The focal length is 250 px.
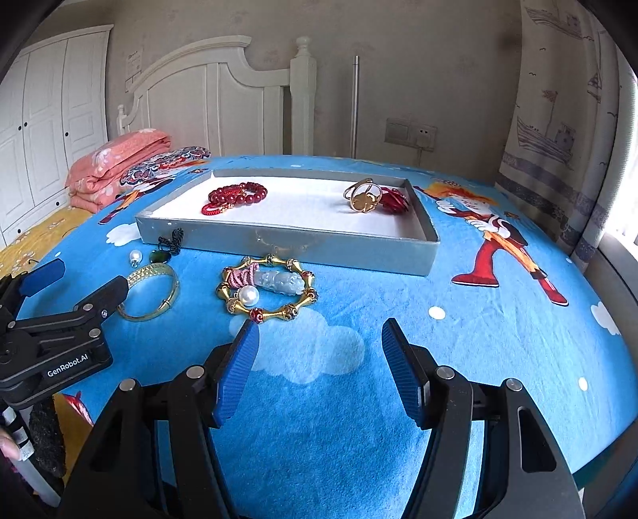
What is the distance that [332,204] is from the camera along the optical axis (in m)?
0.293

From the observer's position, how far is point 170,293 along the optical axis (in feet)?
0.527

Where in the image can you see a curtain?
(558, 120)

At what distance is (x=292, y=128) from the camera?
0.796 m

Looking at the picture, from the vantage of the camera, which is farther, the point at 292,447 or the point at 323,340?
the point at 323,340

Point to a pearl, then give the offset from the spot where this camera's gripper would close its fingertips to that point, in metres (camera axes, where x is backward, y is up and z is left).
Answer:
(136, 256), offset (-0.063, 0.044, 0.182)

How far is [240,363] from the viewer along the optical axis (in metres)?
0.090

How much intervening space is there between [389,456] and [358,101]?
837mm

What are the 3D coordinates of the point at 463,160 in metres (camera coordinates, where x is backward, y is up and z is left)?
(-0.692, 0.356, -0.492)

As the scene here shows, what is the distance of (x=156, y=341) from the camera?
12.9 cm

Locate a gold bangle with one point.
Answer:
(150,272)

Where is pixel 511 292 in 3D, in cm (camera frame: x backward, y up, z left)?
(-17.3, -2.6, -17.3)

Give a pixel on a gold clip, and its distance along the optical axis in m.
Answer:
(365,198), 0.281 m

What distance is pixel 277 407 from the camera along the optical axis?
0.345ft

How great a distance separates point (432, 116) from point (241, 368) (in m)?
0.879

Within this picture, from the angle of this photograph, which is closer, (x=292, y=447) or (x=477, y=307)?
(x=292, y=447)

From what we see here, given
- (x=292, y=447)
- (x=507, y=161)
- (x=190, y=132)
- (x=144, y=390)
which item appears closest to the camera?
(x=144, y=390)

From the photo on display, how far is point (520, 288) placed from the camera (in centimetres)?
17.7

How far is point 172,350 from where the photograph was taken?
0.413ft

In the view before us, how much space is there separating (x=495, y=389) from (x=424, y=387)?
3.1cm

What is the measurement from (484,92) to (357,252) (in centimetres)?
83.2

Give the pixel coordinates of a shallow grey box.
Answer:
[287, 244]
